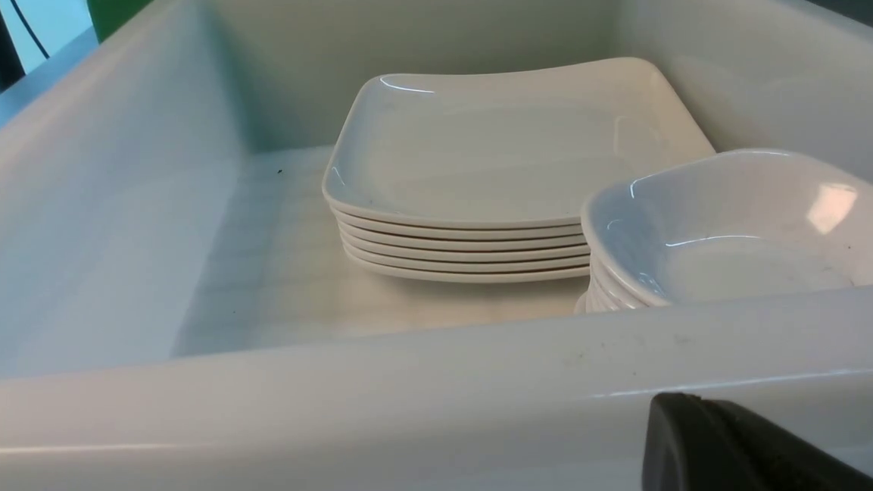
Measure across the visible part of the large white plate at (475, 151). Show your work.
Physical span ≈ 23.6 cm
Edge pixels: (331, 160), (702, 133)
Span in the image = √((702 - 331)² + (160 - 133)²) = 372 px
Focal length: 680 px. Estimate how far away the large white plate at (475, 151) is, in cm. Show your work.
Distance from the camera = focal length · physical span / span in the image = 680 · 23.6 / 372 = 43.1 cm
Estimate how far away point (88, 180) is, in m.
0.333
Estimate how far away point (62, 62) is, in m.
0.886
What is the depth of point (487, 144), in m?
0.475
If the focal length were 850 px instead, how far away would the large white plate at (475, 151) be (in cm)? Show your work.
Distance from the camera = focal length · physical span / span in the image = 850 · 23.6 / 372 = 53.9 cm
